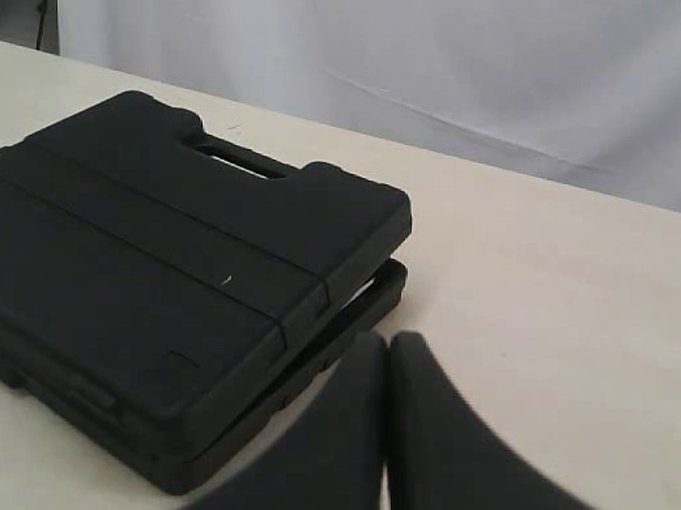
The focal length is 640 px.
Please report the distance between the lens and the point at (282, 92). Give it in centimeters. approximately 107.2cm
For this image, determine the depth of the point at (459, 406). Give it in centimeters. approximately 8.9cm
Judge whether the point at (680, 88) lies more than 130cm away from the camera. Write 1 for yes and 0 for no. 0
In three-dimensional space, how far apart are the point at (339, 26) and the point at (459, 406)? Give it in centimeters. approximately 97.9cm
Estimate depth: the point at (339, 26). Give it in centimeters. approximately 99.3cm
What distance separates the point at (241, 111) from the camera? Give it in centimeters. approximately 75.9cm
